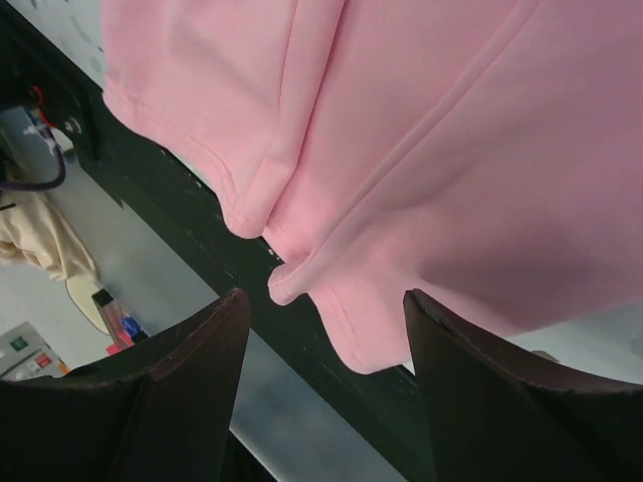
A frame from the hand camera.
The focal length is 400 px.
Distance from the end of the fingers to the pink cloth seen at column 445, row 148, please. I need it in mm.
Close to 67 mm.

